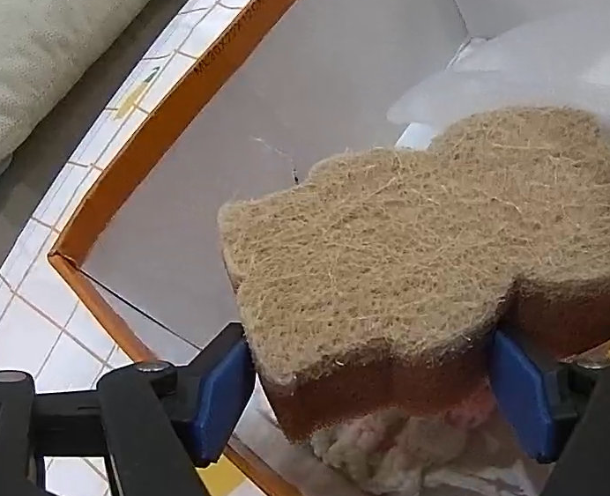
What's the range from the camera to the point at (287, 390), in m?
0.134 m.

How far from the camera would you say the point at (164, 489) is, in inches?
2.9 in.

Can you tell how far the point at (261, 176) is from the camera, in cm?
26.1 cm.

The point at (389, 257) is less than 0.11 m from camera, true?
No.

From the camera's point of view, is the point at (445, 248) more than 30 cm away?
No.

